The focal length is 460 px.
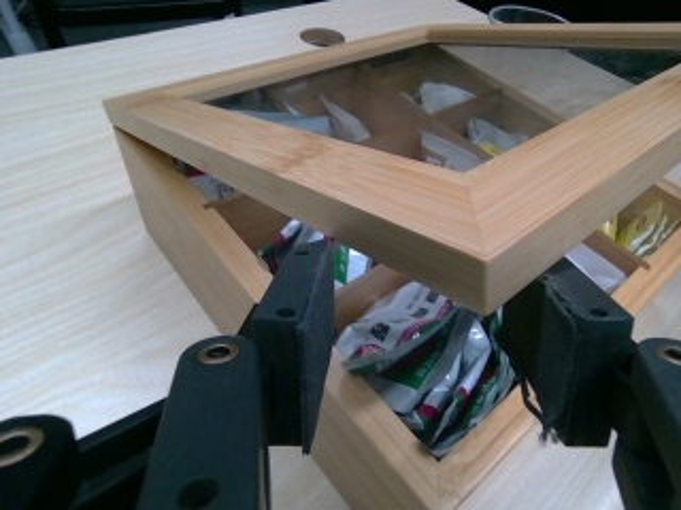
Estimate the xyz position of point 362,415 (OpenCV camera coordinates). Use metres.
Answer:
(0.007, 0.051, 0.146)

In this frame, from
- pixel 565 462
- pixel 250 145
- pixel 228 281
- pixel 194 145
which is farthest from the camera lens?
pixel 565 462

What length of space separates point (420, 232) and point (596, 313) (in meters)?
0.031

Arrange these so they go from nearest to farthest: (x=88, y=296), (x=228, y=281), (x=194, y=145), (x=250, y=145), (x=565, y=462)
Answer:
(x=250, y=145)
(x=194, y=145)
(x=228, y=281)
(x=565, y=462)
(x=88, y=296)

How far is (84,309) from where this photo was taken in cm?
25.5

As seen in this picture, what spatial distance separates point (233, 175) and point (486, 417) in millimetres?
112

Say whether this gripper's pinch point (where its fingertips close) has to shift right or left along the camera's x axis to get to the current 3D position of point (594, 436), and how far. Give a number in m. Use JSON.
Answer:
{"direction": "right", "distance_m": 0.022}

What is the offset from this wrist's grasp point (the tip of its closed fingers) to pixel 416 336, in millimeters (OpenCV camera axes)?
(6, 21, 46)

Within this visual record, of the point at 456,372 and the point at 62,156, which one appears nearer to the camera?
the point at 456,372

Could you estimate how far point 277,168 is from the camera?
11.5 cm

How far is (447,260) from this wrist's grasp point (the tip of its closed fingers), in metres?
0.036

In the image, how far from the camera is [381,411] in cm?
14.7

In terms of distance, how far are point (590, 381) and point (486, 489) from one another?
0.159 meters

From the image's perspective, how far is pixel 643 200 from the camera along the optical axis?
24.6cm

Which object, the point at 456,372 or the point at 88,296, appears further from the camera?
the point at 88,296

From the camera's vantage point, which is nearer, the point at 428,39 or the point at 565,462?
the point at 565,462

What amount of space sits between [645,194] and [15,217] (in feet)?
1.219

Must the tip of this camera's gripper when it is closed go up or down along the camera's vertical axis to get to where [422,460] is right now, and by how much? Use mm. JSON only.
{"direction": "down", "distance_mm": 54}

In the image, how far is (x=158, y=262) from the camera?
279mm

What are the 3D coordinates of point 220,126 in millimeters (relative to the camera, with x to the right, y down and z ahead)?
(-44, -47, 175)

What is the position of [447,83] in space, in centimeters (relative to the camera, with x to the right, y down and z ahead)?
(6.9, -10.9, 28.9)

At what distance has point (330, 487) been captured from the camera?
20.0 cm

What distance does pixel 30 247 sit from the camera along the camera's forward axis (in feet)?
0.922

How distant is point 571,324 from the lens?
6.9 centimetres

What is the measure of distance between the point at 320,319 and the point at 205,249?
12.6cm

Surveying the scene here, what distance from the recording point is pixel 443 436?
0.473ft
